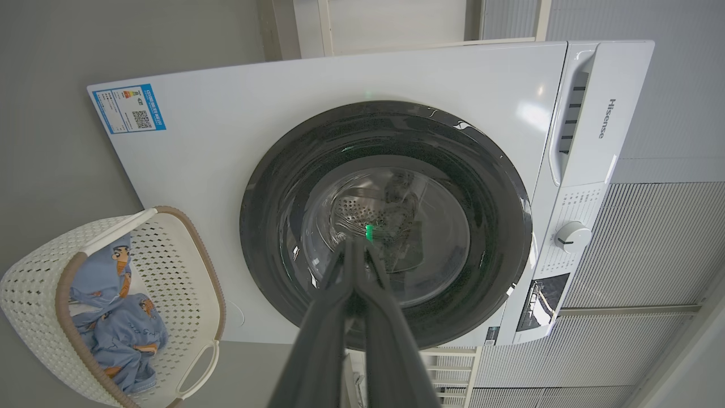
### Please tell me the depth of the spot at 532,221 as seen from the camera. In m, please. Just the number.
0.410

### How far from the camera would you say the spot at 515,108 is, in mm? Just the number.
356

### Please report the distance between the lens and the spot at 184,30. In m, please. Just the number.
0.619

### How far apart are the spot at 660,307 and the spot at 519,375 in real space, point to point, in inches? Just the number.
36.5

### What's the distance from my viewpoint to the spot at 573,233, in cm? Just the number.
43.5

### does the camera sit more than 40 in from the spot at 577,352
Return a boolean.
true

